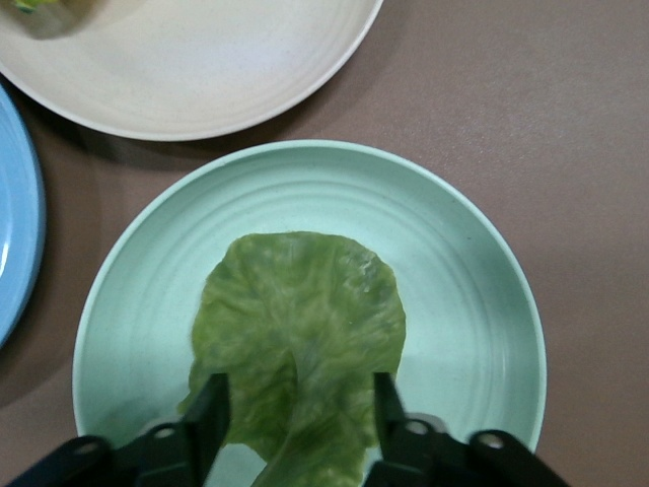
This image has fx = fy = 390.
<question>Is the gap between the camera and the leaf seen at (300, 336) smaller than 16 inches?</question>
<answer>yes</answer>
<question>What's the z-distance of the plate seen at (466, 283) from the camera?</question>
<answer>The depth is 18 centimetres.</answer>
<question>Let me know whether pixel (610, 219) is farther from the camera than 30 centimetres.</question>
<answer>no</answer>
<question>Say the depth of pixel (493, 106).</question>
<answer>I'd estimate 20 centimetres.</answer>
